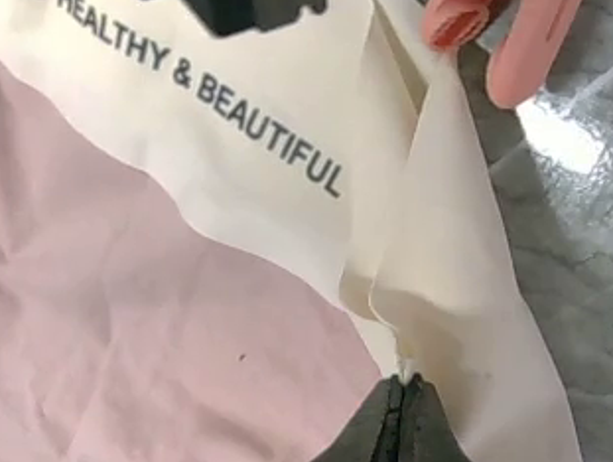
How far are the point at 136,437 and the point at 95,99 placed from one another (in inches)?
4.30

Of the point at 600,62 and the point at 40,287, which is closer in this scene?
the point at 600,62

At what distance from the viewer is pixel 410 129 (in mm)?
167

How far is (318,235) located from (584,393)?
74mm

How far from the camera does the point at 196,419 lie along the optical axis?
0.801 feet

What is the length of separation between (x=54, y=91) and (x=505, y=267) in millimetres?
150

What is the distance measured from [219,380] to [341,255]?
0.220 ft

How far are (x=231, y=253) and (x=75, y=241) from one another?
6.5 centimetres

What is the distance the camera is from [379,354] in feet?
0.612

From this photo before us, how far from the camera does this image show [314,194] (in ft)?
0.626

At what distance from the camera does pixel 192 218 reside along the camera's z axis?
8.45 inches

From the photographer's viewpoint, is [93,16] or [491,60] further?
[93,16]

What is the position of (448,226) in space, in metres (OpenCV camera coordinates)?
(0.029, -0.001, 0.156)

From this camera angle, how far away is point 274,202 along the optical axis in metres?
0.198

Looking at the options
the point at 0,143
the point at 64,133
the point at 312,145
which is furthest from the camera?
the point at 0,143

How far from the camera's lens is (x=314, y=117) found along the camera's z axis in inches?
7.35

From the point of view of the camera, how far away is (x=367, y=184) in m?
0.174

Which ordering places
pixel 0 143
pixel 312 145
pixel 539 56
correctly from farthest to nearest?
pixel 0 143 > pixel 312 145 > pixel 539 56

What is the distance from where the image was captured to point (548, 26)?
136 mm

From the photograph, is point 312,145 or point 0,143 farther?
point 0,143

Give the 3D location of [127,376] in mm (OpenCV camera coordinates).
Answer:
(-57, 47, 259)

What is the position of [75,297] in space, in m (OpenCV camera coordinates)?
(-0.073, 0.022, 0.263)

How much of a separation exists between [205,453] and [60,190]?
0.092m
